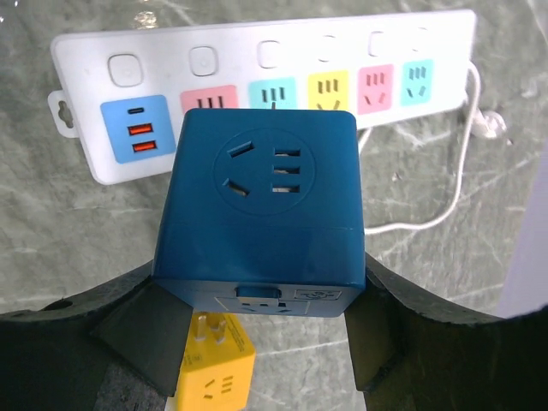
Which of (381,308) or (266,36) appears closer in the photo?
(381,308)

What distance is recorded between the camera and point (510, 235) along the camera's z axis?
1.733 feet

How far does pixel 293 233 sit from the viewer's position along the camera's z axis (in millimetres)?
94

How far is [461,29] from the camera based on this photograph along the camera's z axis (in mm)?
265

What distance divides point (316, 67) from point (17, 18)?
0.544 ft

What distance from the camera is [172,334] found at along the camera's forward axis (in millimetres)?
113

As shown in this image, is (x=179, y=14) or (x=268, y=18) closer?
(x=179, y=14)

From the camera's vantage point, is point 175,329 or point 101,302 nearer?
point 101,302

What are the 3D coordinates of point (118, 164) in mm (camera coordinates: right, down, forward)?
(-91, -22, 189)

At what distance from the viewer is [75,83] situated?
6.55 inches

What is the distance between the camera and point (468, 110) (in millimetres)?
361

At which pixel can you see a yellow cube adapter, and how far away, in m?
(214, 368), 0.244 m

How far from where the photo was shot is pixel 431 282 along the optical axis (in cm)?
46.2

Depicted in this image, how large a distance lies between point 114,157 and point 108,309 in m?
0.134

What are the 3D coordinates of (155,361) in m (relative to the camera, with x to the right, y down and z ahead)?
(-0.037, 0.047, 0.099)

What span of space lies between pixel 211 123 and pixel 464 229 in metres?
0.441

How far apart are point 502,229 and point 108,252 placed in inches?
20.90

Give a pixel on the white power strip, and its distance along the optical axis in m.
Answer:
(171, 51), 0.181 m

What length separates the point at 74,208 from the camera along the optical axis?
215 mm

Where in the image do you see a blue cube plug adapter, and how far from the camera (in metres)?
(257,197), 0.099 metres
